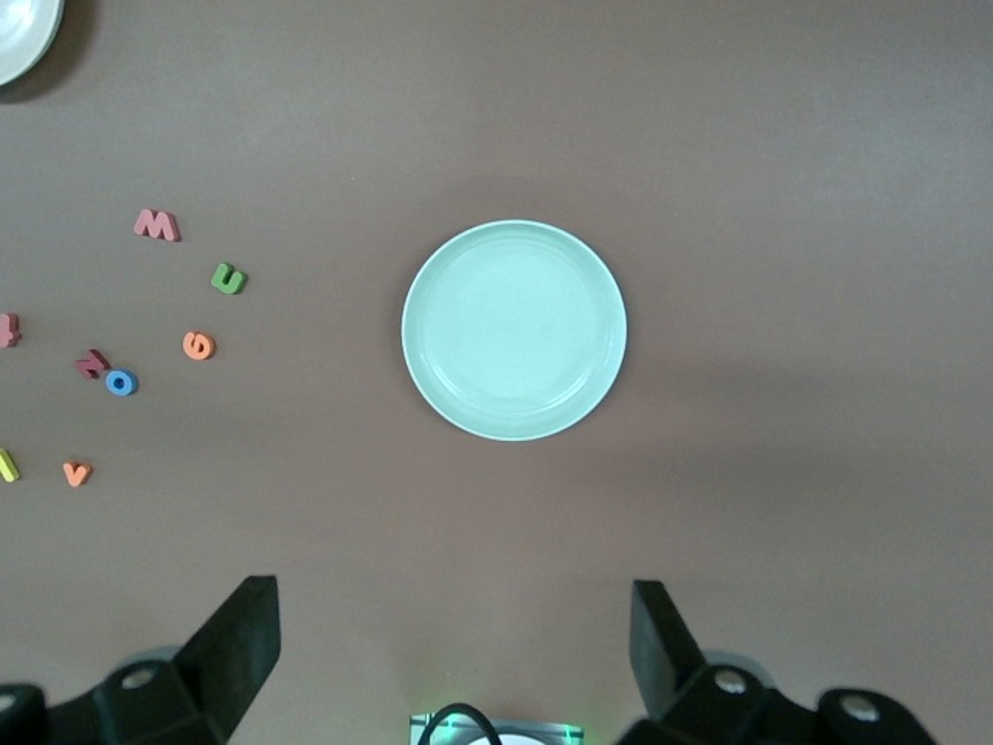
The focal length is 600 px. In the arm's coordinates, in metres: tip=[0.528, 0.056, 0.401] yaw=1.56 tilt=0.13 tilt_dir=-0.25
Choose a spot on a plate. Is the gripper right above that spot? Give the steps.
Plate: at (515, 322)
Where the gripper would land: (496, 337)
Error right in the image ≈ 0.018 m
Error up in the image ≈ 0.014 m
Image right, in the arm's axes = (cos(yaw), sin(yaw)) = (cos(1.56), sin(1.56)) = (0.011, 1.000)
Image up, in the arm's axes = (-sin(yaw), cos(yaw)) = (-1.000, 0.011)
Move = error right · image right + error up · image up = 0.018 · (0.011, 1.000) + 0.014 · (-1.000, 0.011) = (-0.014, 0.018) m
Target = tip + move = (0.528, 0.056) + (-0.014, 0.018) = (0.514, 0.074) m
Length of the move = √((-0.014)² + 0.018²) = 0.023 m
Lined up (within 0.02 m)? 0.023 ≥ 0.02, so no
